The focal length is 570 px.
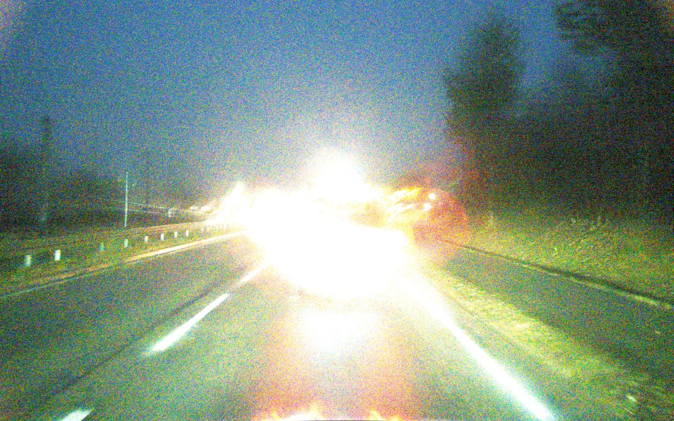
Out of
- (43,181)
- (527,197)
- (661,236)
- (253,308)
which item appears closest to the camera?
(253,308)

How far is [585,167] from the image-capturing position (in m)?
20.7

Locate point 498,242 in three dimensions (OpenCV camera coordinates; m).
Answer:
(6.41, 1.37, 23.28)

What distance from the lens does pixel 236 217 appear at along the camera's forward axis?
33.7 meters

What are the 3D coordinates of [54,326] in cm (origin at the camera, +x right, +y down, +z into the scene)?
(-372, 147, 734)

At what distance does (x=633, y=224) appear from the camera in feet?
52.9

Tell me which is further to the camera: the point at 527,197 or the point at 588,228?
the point at 527,197

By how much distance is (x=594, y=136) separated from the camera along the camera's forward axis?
20.7 meters

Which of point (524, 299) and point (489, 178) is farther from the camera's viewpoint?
point (489, 178)

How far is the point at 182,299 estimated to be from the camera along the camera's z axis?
9.82 meters

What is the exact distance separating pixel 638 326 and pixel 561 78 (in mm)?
15495

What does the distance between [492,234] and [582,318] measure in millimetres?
18409

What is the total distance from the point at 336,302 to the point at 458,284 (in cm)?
297

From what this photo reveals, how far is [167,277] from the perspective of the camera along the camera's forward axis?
41.5 ft

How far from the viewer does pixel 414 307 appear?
357 inches

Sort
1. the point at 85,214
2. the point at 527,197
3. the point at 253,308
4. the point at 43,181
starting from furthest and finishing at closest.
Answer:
the point at 85,214 → the point at 527,197 → the point at 43,181 → the point at 253,308

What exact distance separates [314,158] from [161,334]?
2.90 m

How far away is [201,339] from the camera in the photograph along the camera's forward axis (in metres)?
6.81

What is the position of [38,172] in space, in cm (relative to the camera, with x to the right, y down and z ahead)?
(-1126, -121, 2100)

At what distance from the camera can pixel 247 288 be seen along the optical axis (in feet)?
36.2

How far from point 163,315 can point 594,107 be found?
57.4 feet

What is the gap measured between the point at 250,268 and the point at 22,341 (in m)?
8.14

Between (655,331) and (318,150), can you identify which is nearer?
(655,331)
